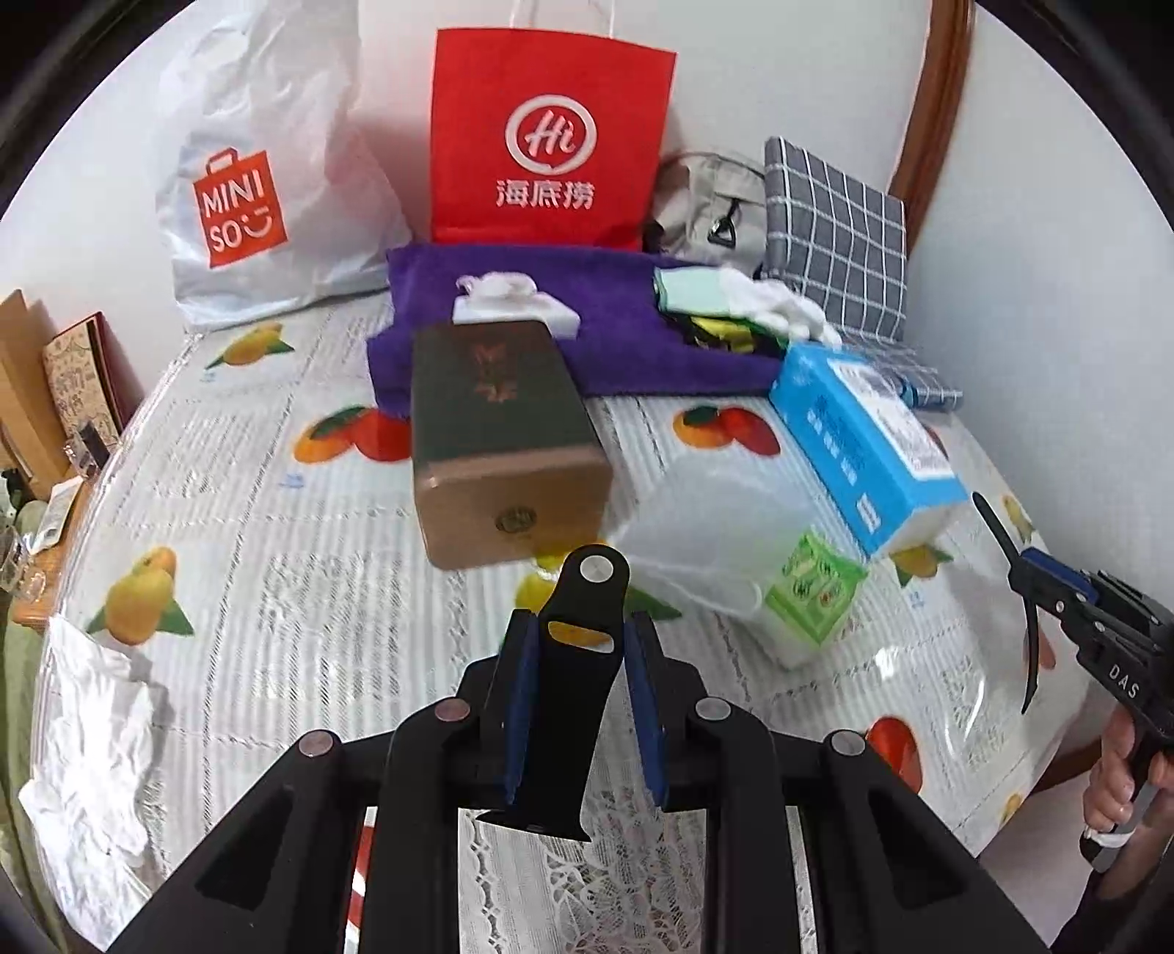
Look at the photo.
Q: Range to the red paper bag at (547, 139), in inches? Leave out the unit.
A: 12.4
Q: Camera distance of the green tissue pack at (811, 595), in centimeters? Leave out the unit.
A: 19.1
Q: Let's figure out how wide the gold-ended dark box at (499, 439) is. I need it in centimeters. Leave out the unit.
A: 7.6
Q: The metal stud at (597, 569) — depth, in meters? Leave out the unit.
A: 0.128
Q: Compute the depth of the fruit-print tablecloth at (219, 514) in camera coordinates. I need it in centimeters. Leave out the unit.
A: 19.9
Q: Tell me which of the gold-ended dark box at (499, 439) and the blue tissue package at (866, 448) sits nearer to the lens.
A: gold-ended dark box
